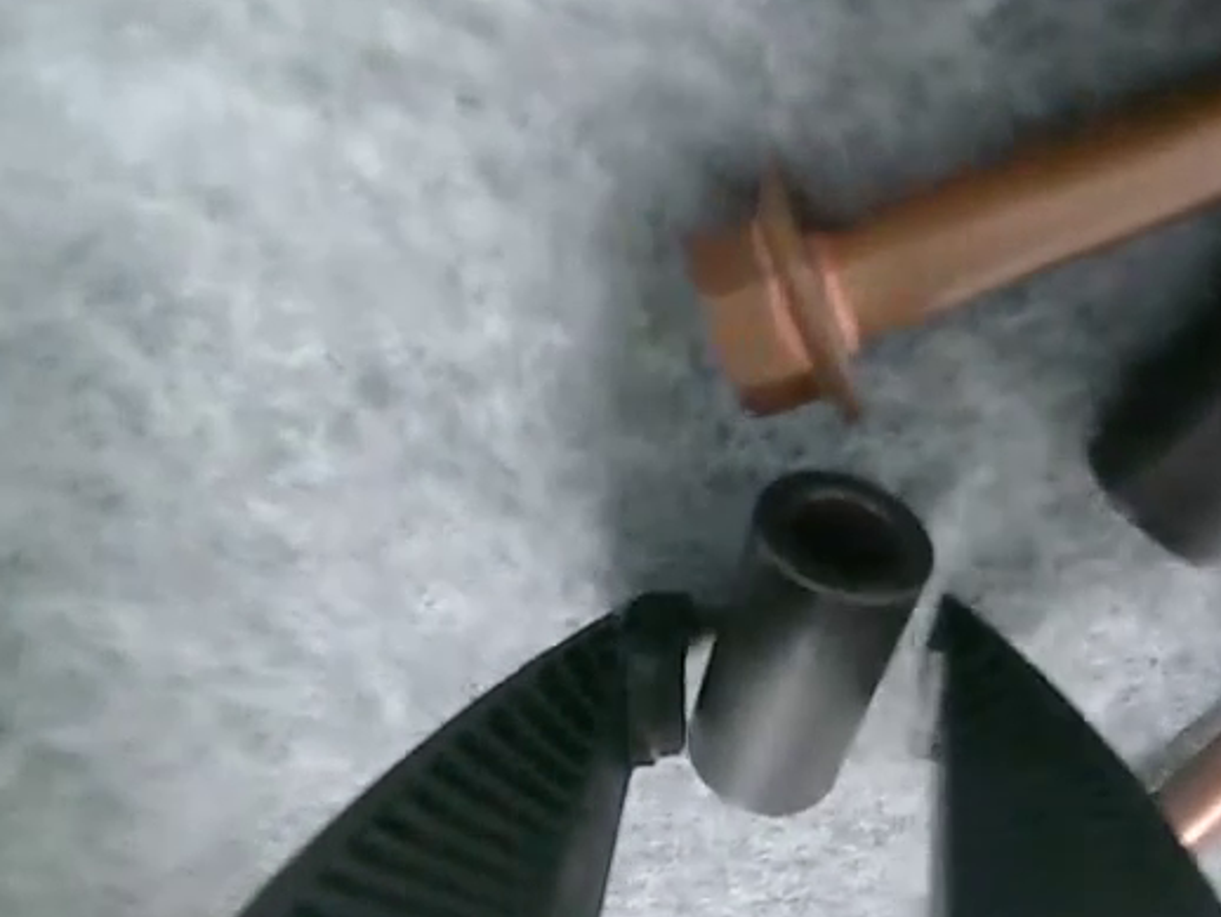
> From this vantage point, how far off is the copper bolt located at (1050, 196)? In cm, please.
8.0 cm
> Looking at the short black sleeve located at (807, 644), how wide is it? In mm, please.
17 mm
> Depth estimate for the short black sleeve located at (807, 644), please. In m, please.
0.100 m
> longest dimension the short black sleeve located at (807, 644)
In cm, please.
3.8 cm
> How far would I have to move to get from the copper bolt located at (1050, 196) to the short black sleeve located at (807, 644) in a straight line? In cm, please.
4.6 cm
